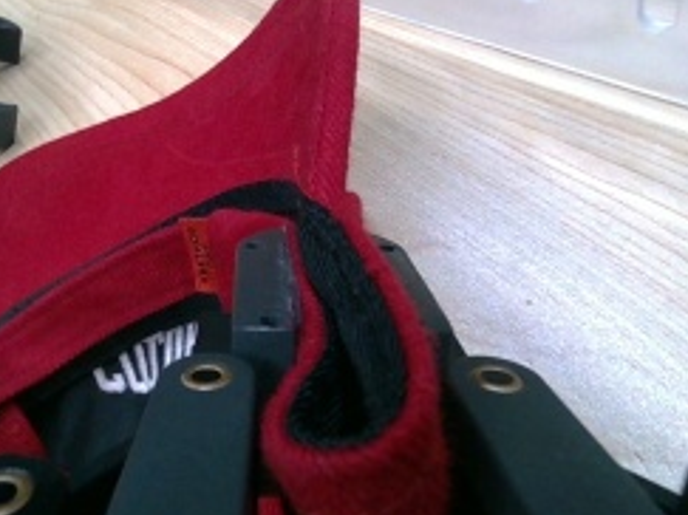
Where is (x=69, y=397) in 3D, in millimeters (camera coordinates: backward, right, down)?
(-163, -76, 39)

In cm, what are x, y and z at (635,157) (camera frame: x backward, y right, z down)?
(-19.5, 8.6, -3.0)

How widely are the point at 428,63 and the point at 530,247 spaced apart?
8.9 cm

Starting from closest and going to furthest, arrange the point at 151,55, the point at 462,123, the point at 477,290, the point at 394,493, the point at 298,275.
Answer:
1. the point at 394,493
2. the point at 298,275
3. the point at 477,290
4. the point at 462,123
5. the point at 151,55

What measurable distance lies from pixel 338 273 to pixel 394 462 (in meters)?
0.035

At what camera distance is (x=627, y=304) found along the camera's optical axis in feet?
0.568

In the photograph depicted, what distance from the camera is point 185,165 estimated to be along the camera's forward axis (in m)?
0.213

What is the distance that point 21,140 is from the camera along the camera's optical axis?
28.1 centimetres

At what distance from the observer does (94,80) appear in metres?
0.291

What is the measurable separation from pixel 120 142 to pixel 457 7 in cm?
13.5

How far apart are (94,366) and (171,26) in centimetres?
19.7

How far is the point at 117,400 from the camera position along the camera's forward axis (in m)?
0.161

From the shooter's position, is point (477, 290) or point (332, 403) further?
point (477, 290)

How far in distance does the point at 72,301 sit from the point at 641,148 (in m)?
0.171

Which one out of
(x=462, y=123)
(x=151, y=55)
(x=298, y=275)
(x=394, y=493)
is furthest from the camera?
(x=151, y=55)

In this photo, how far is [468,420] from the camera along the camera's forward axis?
0.235 feet

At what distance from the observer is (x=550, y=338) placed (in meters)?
0.173

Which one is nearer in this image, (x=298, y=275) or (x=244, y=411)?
(x=244, y=411)

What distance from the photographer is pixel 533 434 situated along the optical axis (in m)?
0.068

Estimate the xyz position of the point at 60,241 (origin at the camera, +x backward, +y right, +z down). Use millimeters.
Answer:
(-211, -102, -6)

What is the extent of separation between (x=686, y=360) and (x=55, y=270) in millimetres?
190

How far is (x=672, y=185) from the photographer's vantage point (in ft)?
0.614

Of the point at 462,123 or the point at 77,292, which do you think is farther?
the point at 462,123
